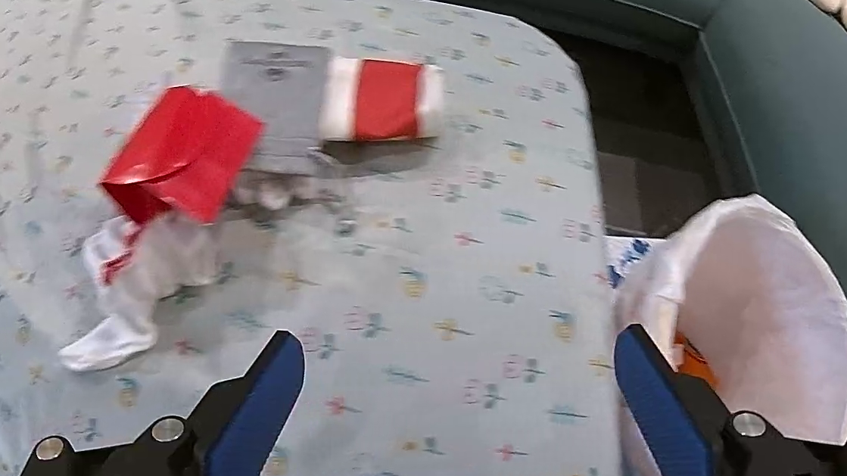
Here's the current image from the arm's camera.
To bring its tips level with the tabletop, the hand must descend 13.6 cm.
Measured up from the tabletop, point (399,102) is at 3.3 cm.
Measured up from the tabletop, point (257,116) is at 4.1 cm.
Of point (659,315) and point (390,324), point (659,315) is higher.
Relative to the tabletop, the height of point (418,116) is 3.4 cm.
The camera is 26.3 cm above the tabletop.
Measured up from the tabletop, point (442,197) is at 0.0 cm.
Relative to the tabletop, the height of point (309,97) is 4.2 cm.
